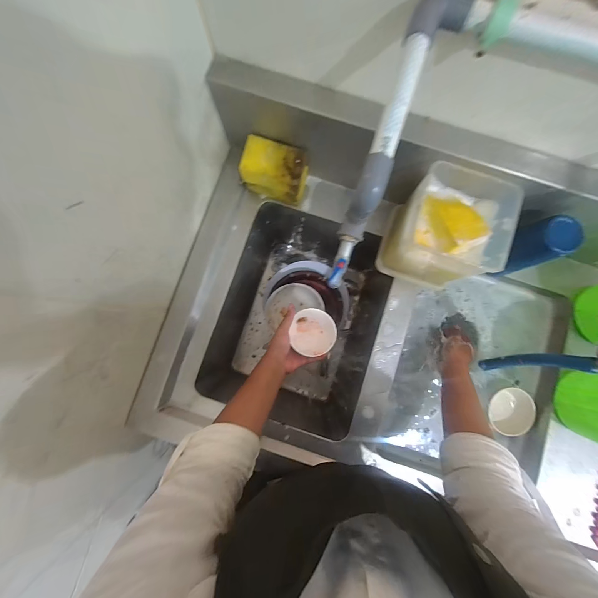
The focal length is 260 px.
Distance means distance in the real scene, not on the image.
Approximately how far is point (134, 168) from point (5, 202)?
136 mm

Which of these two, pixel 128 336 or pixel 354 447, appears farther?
pixel 354 447

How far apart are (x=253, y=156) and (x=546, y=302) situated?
0.664 metres

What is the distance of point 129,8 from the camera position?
257 millimetres

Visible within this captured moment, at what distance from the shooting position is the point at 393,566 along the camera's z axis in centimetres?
19.8

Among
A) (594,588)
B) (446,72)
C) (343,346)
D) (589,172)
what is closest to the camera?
(594,588)

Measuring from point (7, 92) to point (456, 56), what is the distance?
0.419 m

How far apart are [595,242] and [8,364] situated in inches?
37.09

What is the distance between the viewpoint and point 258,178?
471 millimetres

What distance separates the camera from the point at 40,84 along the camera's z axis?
20.7 centimetres

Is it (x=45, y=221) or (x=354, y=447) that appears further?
(x=354, y=447)

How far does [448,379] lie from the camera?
485 millimetres

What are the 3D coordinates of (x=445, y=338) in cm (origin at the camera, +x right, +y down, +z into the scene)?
(29.8, 7.9, 53.4)

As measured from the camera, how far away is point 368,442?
49.2 cm

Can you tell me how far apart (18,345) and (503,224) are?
60.9 centimetres

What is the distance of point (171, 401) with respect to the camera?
0.496 meters

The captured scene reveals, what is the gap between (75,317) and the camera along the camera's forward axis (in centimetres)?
29.8

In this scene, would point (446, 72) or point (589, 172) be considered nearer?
point (446, 72)

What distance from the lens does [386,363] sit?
50.4 centimetres

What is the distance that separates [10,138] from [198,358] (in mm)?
392

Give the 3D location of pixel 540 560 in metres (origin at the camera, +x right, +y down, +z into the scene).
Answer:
(0.218, 0.236, 0.238)

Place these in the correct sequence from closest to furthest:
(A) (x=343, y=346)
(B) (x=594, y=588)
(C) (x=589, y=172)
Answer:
(B) (x=594, y=588), (C) (x=589, y=172), (A) (x=343, y=346)

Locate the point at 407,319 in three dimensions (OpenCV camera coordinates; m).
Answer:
(0.213, 0.040, 0.516)
